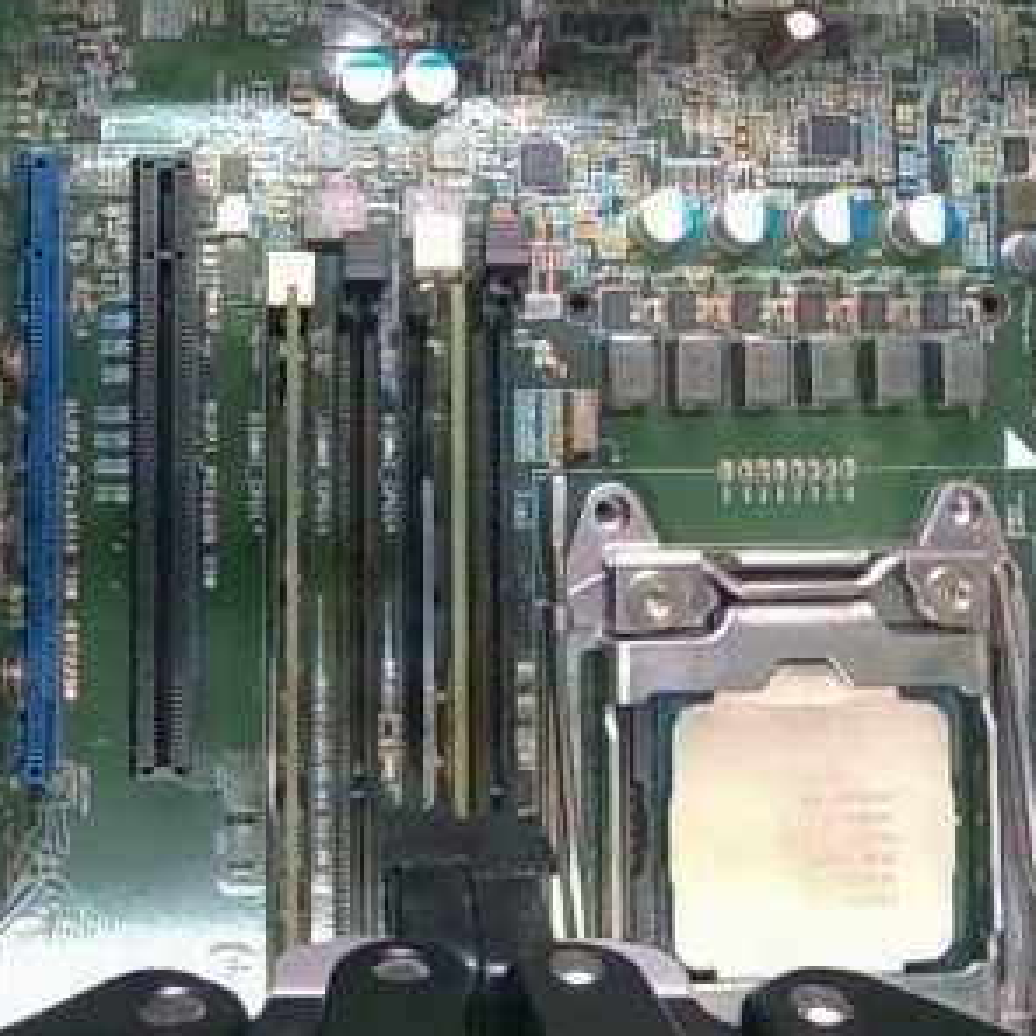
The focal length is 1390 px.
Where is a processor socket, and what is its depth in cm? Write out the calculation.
Location: (799, 782)
Opposite edges: (586, 756), (1023, 756)
Size in pixels = 1023 - 586 = 437 px
Physical size ≈ 6.9 cm
Distance = focal length × physical size / size in pixels = 1390 × 6.9 / 437 = 21.9 cm
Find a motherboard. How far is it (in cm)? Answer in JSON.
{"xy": [243, 8], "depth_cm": 21.3}
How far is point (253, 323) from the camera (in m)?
0.210
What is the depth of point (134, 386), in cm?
20.7
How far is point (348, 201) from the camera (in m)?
0.205
